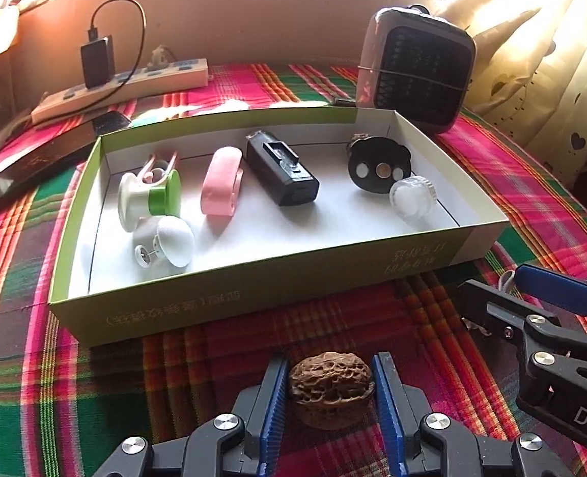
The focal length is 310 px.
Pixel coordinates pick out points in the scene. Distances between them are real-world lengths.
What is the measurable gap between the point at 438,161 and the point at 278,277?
0.160m

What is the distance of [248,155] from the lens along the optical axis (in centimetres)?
21.4

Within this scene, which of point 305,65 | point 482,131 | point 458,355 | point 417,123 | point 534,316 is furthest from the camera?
point 305,65

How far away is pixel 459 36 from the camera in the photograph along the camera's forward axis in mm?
234

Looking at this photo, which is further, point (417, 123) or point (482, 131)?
point (482, 131)

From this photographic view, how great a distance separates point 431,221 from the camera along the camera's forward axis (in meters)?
0.200

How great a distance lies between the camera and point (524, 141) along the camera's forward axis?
22.63 inches

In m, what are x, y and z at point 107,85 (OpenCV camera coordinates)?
(-0.246, -0.207, 0.323)

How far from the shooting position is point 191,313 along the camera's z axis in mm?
124

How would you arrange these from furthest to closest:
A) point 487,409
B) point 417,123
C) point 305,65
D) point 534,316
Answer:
point 305,65, point 417,123, point 487,409, point 534,316

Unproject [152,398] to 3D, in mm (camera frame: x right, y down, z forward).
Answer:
(-60, 63, 108)

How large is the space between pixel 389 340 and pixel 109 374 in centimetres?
13.1

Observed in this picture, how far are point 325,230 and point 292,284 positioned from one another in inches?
2.33

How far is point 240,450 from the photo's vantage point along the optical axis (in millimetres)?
68

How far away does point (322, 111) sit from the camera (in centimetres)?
23.4

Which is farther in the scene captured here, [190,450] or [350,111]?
[350,111]

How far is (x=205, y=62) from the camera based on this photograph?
37.4cm

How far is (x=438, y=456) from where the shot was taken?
0.193 feet

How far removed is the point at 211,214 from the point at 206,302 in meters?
0.068

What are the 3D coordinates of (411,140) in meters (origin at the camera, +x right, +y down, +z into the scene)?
(0.094, -0.084, 0.238)

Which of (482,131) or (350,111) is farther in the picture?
(482,131)

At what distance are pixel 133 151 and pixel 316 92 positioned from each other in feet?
0.835

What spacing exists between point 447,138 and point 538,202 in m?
0.130
